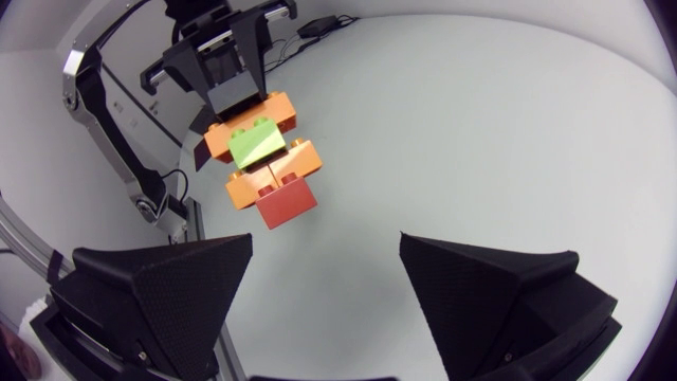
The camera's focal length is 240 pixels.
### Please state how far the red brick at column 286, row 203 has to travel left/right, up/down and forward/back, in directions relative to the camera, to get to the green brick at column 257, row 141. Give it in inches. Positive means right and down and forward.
-0.7, -1.4, 0.0

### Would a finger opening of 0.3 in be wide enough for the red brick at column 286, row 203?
No.

